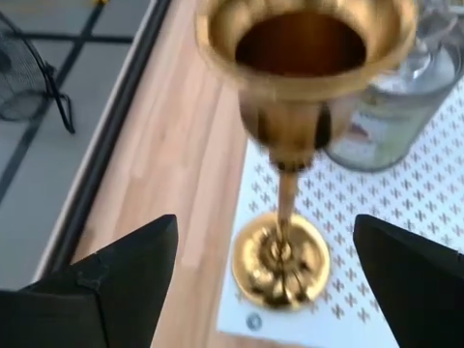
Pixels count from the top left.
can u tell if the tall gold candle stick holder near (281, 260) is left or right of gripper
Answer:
right
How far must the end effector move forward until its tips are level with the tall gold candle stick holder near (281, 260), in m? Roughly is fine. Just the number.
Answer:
0.07
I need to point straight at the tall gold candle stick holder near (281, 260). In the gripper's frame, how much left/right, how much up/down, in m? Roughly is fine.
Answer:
right by 0.02; down by 0.06
